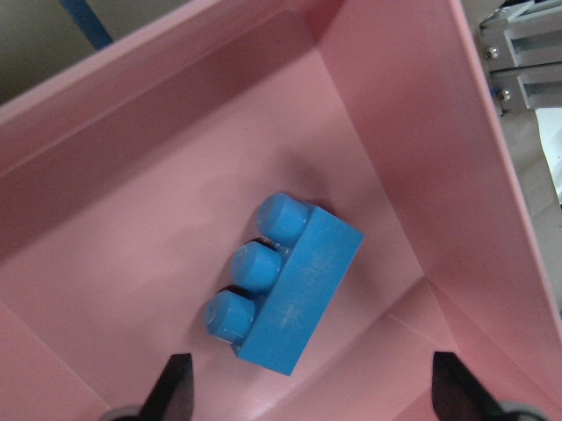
Of the spot at pixel (x=262, y=148) and the spot at pixel (x=528, y=161), the one with the larger depth is the spot at pixel (x=528, y=161).
Between the spot at pixel (x=494, y=201) and the spot at pixel (x=99, y=330), the nearer to the camera turns out to be the spot at pixel (x=494, y=201).
From the spot at pixel (x=342, y=331) to the spot at pixel (x=528, y=161) it is 7.9 in.
Out of the spot at pixel (x=21, y=69) and the spot at pixel (x=342, y=331), the one further from the camera is the spot at pixel (x=342, y=331).
The distance from the camera to the spot at pixel (x=100, y=245) is 8.7 in.
